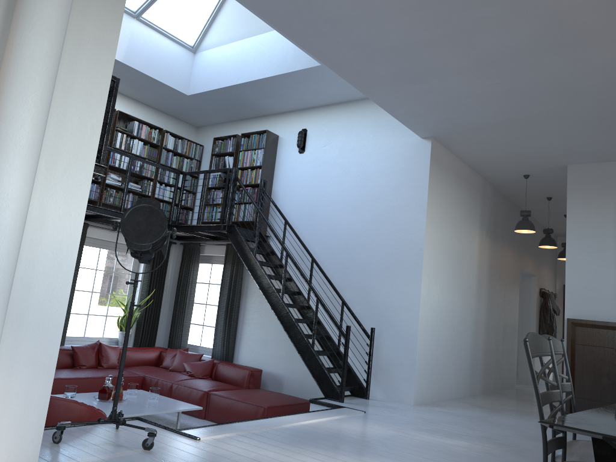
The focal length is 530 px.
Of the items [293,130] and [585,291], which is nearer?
[585,291]

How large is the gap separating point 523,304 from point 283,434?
836 cm

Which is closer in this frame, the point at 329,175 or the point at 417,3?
the point at 417,3

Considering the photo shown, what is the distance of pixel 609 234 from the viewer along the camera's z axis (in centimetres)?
687

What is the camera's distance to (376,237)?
7034mm

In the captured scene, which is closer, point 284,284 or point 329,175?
point 284,284

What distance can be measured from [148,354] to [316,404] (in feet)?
11.9

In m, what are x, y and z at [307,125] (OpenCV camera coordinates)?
(0.00, -1.29, 8.18)

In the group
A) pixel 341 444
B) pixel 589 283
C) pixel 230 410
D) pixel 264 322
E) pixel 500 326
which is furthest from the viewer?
pixel 500 326

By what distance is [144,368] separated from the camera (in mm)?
7814

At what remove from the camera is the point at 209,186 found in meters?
8.82

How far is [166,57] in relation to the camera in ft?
26.1

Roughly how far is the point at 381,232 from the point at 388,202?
1.34 feet

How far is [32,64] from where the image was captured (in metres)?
2.49

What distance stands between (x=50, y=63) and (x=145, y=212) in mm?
1258

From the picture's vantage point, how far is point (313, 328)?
22.9 feet

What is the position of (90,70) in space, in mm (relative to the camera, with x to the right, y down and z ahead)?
(-1244, -795, 3050)

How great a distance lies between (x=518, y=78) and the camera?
5.04 metres

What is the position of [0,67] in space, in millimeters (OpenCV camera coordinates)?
(-1532, -711, 2659)

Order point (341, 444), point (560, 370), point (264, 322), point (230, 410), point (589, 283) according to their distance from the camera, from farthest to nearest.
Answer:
point (560, 370) → point (264, 322) → point (589, 283) → point (230, 410) → point (341, 444)

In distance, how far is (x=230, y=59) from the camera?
25.7ft

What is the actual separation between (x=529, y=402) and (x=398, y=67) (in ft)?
17.8

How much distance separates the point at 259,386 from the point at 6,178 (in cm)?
575
